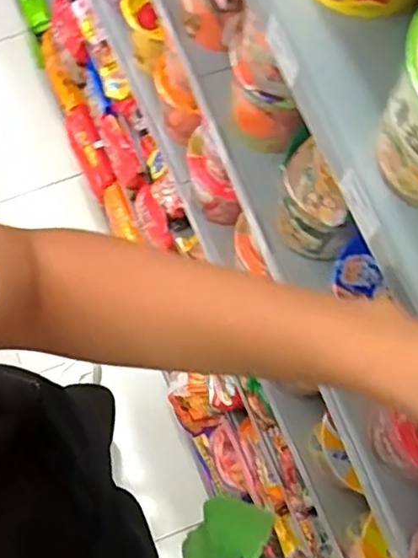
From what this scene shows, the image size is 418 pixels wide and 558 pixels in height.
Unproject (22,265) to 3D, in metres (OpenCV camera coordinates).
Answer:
(-0.108, -0.007, 0.351)

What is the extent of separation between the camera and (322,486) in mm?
902

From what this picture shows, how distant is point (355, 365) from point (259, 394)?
0.728 m

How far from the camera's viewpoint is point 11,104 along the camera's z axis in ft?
6.681

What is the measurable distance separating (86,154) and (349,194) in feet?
3.671

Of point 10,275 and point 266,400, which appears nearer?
point 10,275

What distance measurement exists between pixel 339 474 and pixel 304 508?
22.0 centimetres

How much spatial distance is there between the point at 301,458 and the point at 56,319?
66.1cm

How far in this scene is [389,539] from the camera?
671 mm

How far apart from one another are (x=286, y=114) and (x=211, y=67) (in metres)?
0.186

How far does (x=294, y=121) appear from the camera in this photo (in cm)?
71.5

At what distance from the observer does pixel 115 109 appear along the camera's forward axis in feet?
4.244

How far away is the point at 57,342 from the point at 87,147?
3.930 ft

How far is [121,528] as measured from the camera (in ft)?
1.758

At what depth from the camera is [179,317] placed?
33.6 cm

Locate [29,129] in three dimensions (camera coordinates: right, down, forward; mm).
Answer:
(-603, -479, 2081)

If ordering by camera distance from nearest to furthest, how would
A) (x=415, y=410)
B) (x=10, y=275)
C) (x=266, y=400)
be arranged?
(x=415, y=410), (x=10, y=275), (x=266, y=400)

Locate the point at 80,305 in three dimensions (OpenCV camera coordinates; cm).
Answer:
(-7.6, 1.7, 35.5)

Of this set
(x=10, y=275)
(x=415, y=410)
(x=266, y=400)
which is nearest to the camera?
(x=415, y=410)

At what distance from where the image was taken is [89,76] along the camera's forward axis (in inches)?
55.15

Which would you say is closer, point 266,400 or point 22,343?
point 22,343

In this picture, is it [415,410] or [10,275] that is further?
[10,275]

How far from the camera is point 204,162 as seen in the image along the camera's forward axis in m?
0.946
